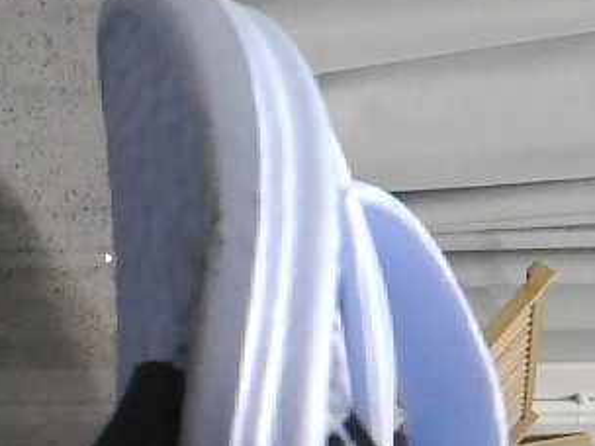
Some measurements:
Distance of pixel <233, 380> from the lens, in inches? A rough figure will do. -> 4 inches
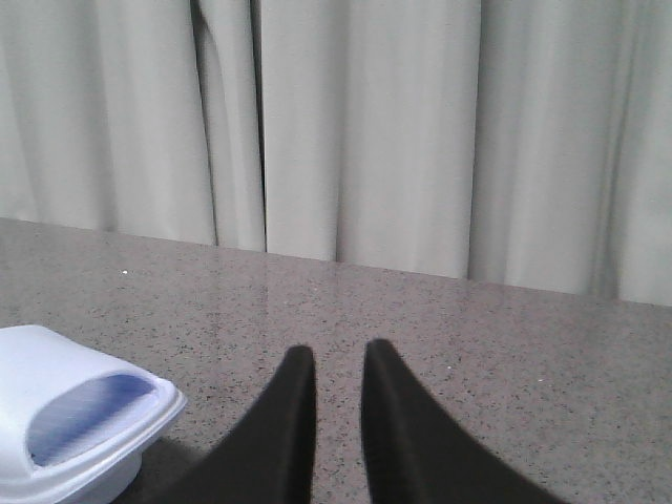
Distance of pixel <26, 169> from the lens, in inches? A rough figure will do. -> 29 inches
